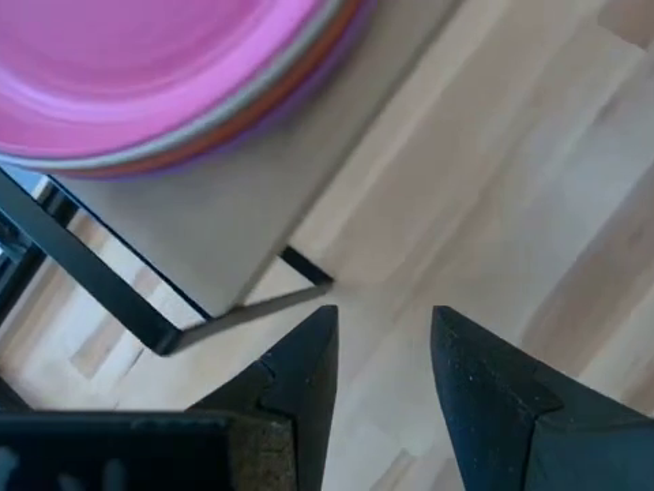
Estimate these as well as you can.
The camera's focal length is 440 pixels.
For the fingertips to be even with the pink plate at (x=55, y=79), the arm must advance 5.7 centimetres.
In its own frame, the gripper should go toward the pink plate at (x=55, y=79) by 10.7 centimetres to the left and 5.9 centimetres up.
